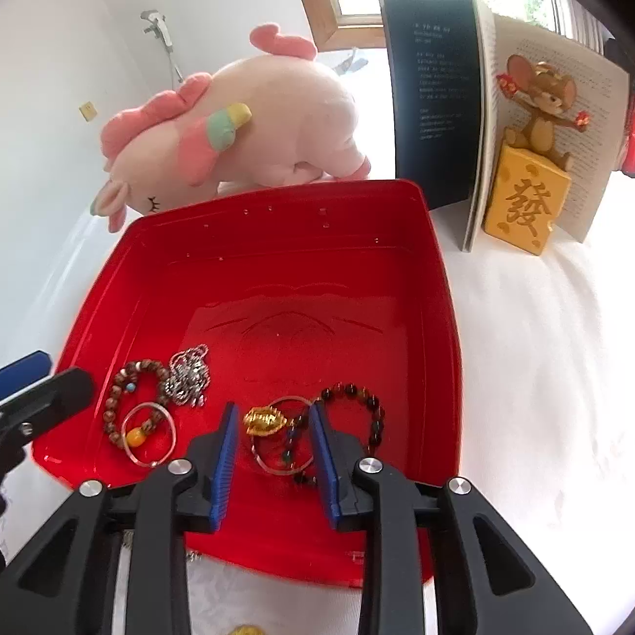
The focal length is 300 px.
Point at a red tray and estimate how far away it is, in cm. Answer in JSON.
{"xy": [445, 313], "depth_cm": 12.7}
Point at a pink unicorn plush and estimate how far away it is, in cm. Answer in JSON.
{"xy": [235, 132], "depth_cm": 22.0}
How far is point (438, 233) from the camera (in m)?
0.223
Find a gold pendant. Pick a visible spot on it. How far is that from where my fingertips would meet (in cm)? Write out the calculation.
Where the fingertips would meet: at (275, 415), depth: about 12.9 cm
Gold pendant: at (266, 420), depth: about 17.8 cm
Ahead = object depth - fingertip depth = 17.8 - 12.9 = 4.9 cm
Right of the fingertips: about -0.5 cm
Down from the fingertips: about 1.7 cm
Total distance = sqrt(ahead^2 + right^2 + down^2) = sqrt(4.9^2 + (-0.5)^2 + 1.7^2) = 5.2 cm
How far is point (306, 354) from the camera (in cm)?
20.6
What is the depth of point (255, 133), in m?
0.226
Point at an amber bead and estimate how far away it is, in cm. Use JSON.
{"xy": [134, 438], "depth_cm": 19.8}
